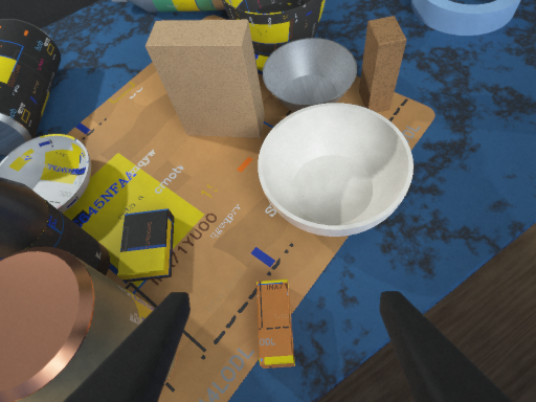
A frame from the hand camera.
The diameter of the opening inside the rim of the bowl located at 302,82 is 8.0 centimetres.
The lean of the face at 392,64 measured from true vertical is 0°.
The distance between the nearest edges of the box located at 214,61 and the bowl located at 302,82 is 0.6 centimetres.
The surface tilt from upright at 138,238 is 90°.
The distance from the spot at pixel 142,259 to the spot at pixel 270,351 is 11.7 centimetres.
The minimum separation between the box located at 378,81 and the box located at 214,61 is 9.1 centimetres.
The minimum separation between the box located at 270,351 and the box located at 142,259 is 6.9 centimetres.
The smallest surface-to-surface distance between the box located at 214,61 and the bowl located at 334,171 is 2.7 centimetres.
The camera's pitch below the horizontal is 60°.
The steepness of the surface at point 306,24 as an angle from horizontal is 77°.
